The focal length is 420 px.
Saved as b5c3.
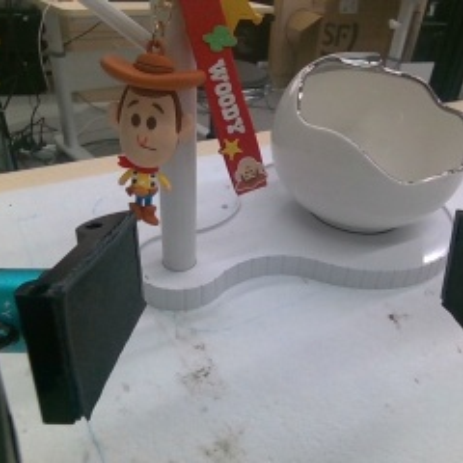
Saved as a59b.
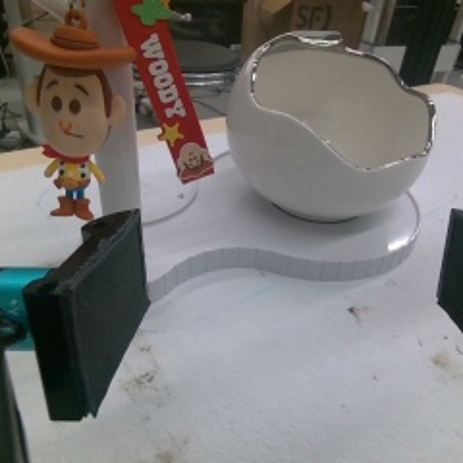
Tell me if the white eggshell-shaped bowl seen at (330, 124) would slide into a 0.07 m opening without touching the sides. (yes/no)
No.
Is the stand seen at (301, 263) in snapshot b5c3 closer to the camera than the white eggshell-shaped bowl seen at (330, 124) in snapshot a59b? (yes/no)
Yes.
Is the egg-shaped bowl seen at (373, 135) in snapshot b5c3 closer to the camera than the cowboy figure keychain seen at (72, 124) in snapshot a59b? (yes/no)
No.
